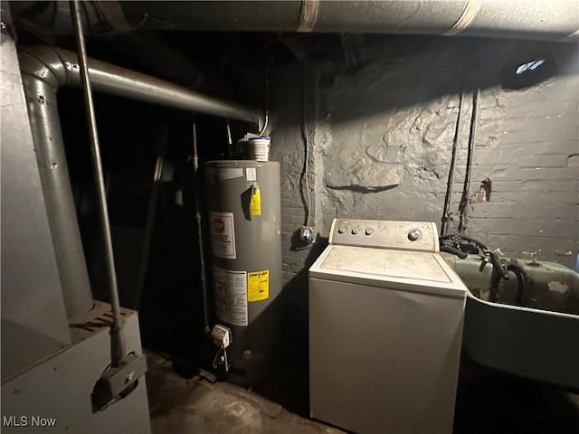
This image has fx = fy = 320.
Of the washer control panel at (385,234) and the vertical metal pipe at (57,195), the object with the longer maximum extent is the vertical metal pipe.
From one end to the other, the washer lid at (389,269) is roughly 0.68 m.
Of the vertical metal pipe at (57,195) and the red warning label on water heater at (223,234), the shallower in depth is the vertical metal pipe.
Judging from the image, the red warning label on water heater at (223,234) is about 0.25 m long.
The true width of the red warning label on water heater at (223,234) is 0.14 m.
